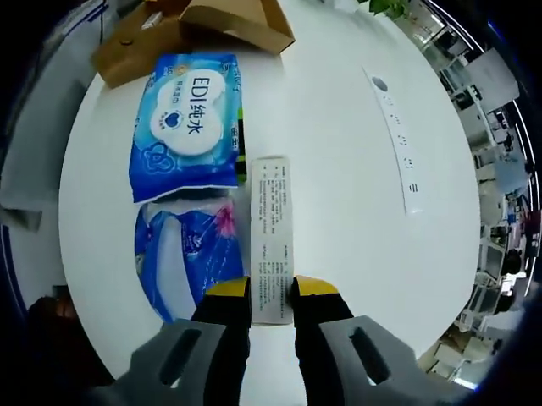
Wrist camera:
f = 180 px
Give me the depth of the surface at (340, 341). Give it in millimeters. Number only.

46

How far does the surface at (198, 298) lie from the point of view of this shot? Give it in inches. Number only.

4.4

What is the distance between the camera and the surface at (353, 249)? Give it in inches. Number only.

7.7

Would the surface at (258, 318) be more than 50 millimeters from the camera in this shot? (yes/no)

Yes

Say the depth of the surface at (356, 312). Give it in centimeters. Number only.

18.8

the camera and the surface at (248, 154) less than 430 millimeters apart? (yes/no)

Yes

